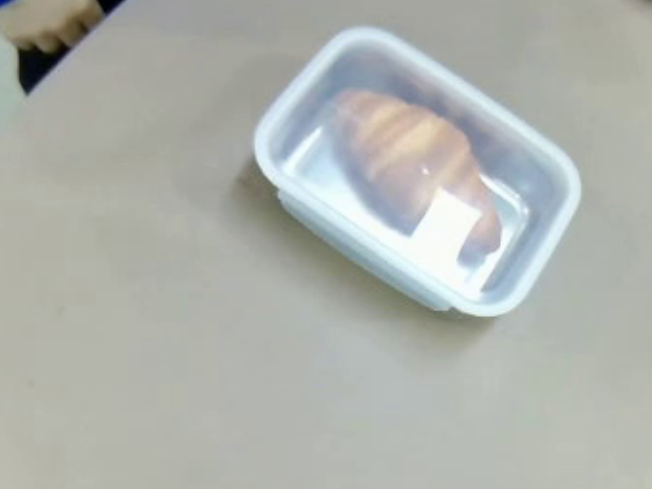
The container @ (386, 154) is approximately 138 millimeters in width.
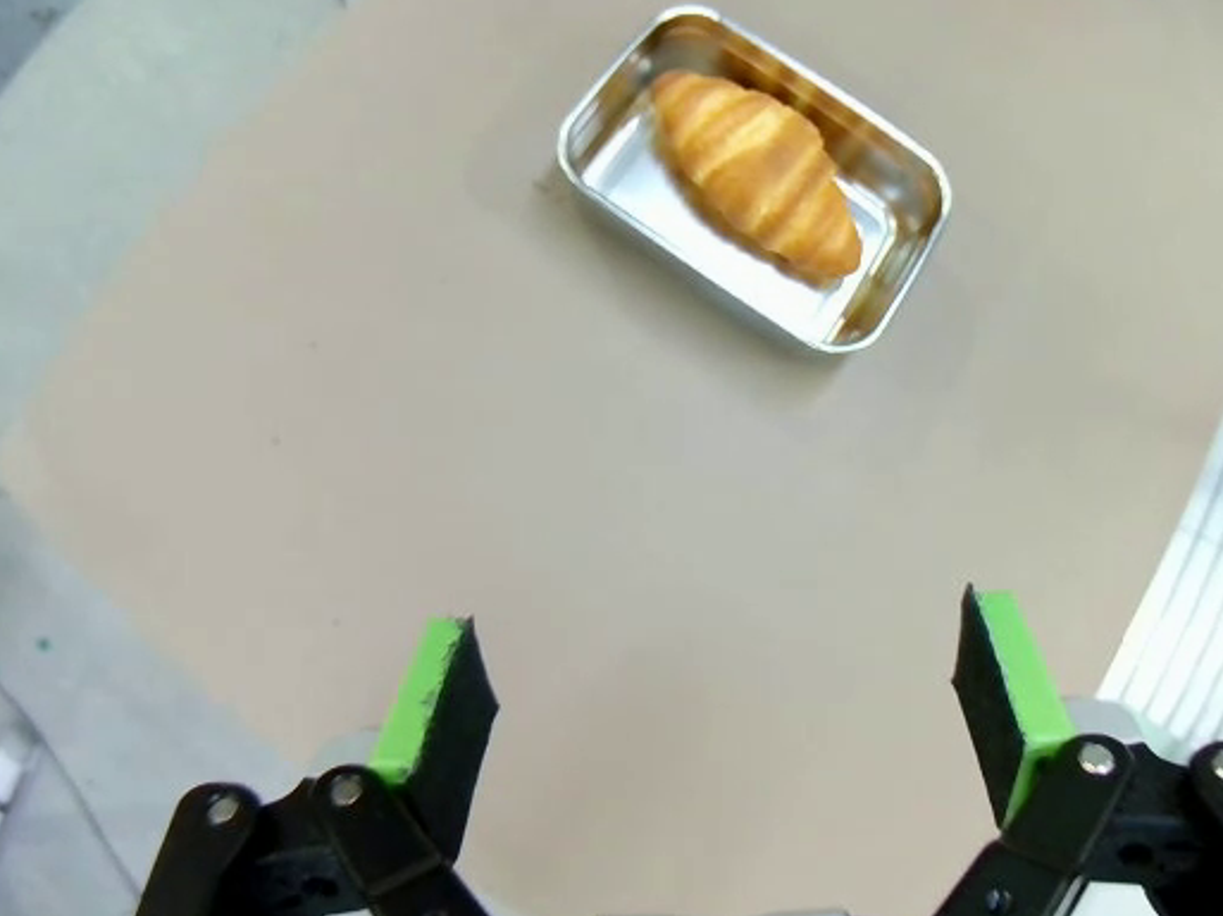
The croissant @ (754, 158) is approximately 71 millimeters in width.
